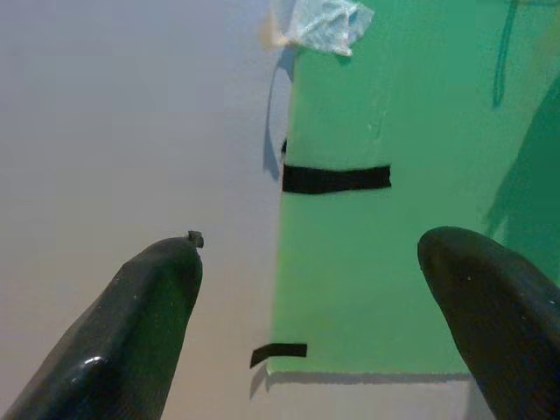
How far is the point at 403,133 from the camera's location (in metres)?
0.204

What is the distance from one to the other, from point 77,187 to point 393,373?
29.1 centimetres

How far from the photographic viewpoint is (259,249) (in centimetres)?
24.5

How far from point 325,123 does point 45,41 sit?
0.490 ft

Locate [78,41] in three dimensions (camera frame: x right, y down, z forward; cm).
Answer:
(-10.4, -8.5, 17.9)

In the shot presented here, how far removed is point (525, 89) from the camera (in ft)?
0.635

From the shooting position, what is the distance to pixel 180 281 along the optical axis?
0.270 ft

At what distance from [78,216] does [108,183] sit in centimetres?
3.5

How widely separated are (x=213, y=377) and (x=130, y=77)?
0.829 feet

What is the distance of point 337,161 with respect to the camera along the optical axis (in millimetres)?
212

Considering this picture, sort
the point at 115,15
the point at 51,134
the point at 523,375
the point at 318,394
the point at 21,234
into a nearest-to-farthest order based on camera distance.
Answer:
1. the point at 523,375
2. the point at 115,15
3. the point at 51,134
4. the point at 21,234
5. the point at 318,394

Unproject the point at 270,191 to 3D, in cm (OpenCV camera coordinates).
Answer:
(-0.8, -1.1, 22.4)

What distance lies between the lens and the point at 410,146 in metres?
0.208

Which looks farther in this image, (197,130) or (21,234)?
(21,234)

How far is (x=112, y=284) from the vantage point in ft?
0.235

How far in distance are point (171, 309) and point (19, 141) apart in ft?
0.629

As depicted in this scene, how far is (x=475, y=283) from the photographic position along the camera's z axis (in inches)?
2.94

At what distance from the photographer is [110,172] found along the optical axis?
217 mm

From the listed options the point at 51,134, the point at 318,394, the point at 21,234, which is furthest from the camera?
the point at 318,394

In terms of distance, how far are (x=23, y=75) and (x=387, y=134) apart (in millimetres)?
199

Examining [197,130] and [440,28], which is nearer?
[440,28]

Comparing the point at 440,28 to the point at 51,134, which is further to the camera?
the point at 51,134

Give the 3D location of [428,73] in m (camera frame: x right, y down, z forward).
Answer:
(0.077, -0.072, 0.188)
